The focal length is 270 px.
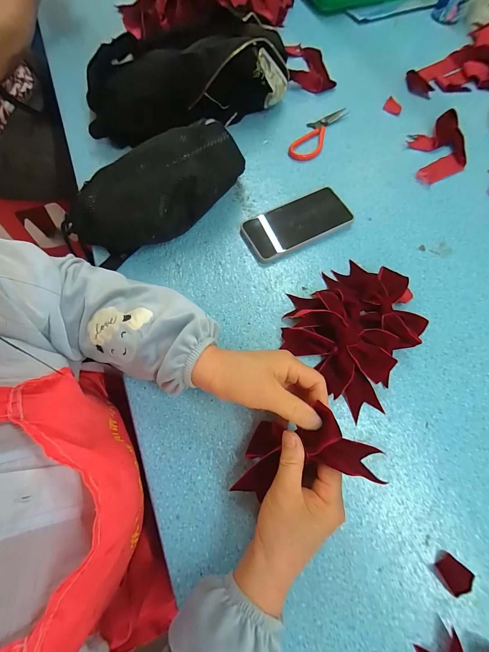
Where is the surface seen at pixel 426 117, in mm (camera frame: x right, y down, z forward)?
(343, -393, 505)

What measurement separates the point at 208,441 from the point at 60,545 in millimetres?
151

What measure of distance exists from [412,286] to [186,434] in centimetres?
36.7

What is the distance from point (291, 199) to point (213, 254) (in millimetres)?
160

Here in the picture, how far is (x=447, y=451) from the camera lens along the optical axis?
31.2cm

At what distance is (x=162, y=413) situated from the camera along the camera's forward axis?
0.320m

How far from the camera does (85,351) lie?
290mm

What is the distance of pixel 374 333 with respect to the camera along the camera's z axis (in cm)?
33.0

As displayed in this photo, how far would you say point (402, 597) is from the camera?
0.264 meters

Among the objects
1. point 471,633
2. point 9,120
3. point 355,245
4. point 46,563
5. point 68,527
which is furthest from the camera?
point 9,120

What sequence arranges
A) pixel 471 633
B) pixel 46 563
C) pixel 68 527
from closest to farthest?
1. pixel 46 563
2. pixel 68 527
3. pixel 471 633

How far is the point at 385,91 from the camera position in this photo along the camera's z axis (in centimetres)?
53.5

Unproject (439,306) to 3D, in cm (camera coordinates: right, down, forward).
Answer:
(27.2, -2.8, 37.5)

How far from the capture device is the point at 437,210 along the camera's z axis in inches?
17.04

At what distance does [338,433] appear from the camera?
236 mm

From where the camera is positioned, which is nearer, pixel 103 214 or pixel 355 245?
pixel 103 214

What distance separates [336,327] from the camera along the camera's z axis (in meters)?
0.325

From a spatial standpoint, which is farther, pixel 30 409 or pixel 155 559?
pixel 155 559

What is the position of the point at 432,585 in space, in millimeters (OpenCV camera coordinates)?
(188, 260, 268)

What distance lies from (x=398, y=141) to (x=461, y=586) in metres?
0.634

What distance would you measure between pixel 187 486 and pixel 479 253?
0.521 m

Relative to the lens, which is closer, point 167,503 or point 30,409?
point 30,409

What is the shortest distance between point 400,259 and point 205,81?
0.409 meters
